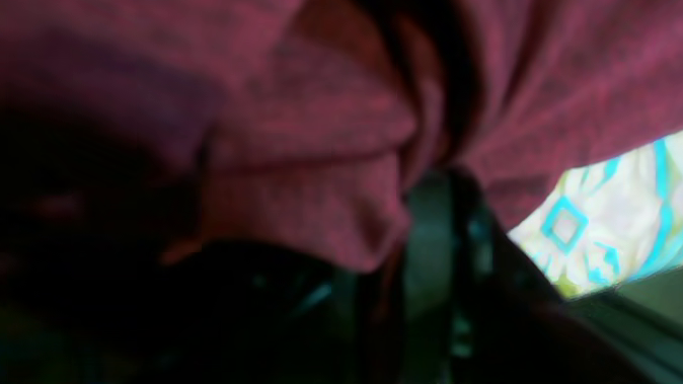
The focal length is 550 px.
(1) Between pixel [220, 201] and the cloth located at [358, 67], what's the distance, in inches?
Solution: Taking depth into account, pixel [220, 201] and the cloth located at [358, 67] are 1.3 in apart.
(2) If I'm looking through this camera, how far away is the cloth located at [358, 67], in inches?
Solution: The range from the camera to the cloth located at [358, 67] is 3.8 in.
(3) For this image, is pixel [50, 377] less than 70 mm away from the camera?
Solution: No.
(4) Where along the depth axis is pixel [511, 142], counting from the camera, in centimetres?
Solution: The distance from the camera to pixel [511, 142] is 11.7 cm.
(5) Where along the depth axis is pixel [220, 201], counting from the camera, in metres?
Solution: Pixel [220, 201] has a depth from the camera of 0.094 m.
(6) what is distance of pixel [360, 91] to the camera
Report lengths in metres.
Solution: In camera coordinates, pixel [360, 91] has a depth of 0.097 m.
